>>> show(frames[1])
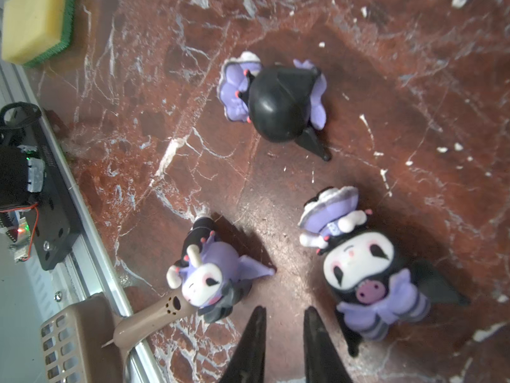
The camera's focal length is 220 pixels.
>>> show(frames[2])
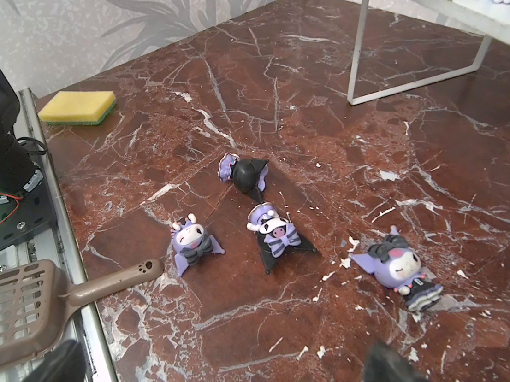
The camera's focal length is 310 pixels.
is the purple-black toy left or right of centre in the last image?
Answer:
right
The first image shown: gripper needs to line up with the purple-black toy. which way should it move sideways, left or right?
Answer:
right
